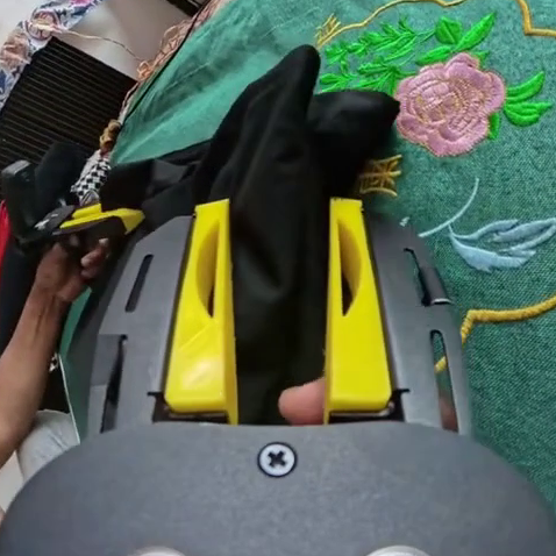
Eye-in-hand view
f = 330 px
Would pixel (397, 57) be more than 10 centimetres from the camera in this shot? Write 1 for yes and 0 for no.
=> 1
If I'm looking through this camera, how far away is pixel (375, 45)? Tell me briefly.
=> About 25.3 centimetres from the camera.
Camera distance of pixel (540, 346)? Tell me briefly.
=> Approximately 13.3 centimetres.
Between pixel (135, 20) and pixel (27, 78), what's closest to the camera? Tell me briefly.
=> Pixel (27, 78) is closer to the camera.
